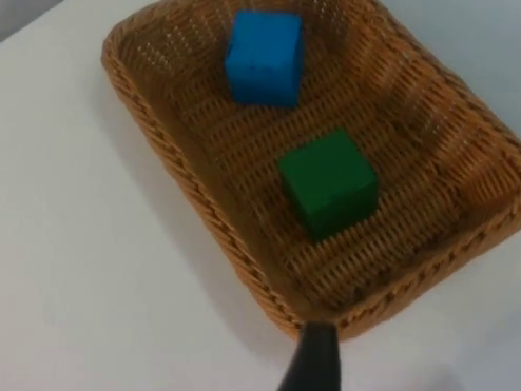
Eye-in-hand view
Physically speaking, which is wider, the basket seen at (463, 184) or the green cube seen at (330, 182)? The basket
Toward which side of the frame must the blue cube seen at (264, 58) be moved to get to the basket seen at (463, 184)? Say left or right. Right
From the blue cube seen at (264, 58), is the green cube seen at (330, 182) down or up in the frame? Down
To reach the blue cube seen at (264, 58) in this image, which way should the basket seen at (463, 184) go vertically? Up
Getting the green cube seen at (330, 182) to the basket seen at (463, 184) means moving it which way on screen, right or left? Right
